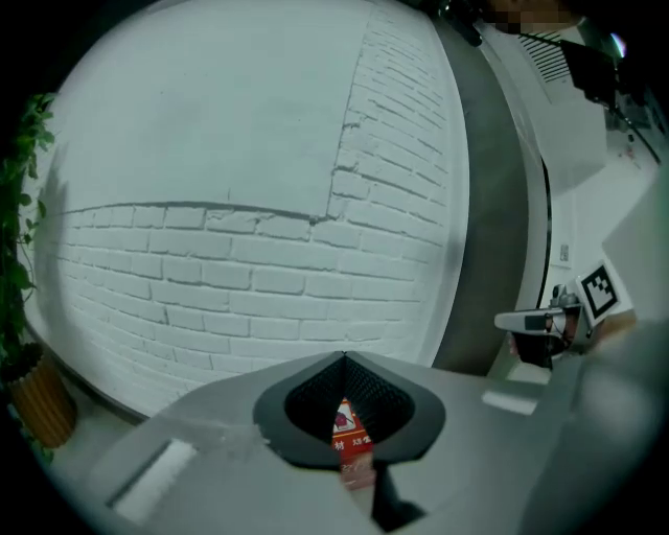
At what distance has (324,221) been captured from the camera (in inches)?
13.42

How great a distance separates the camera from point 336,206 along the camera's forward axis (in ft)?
1.120

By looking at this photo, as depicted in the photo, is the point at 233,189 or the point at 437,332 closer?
the point at 233,189

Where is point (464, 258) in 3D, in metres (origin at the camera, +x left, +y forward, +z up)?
(-0.408, 0.423, 0.034)

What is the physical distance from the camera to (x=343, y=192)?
34.0 centimetres

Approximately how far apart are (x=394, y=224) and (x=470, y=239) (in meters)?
0.274

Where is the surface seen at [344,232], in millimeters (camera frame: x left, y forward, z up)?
(-18, 356, 85)

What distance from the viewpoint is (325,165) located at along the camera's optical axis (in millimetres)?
316

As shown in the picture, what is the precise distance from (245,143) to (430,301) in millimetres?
659

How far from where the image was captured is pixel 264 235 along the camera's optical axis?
0.315 m

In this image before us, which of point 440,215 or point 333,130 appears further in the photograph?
point 440,215

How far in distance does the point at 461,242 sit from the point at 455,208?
11.3 cm

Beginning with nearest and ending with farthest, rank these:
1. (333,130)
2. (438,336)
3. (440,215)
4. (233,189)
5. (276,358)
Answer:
(233,189)
(333,130)
(276,358)
(440,215)
(438,336)

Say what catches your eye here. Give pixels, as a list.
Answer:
- box [345, 424]

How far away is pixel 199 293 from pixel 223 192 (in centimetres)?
23.1

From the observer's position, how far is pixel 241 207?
11.47 inches

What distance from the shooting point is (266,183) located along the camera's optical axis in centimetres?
29.3

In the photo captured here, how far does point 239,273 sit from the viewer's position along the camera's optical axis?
313mm
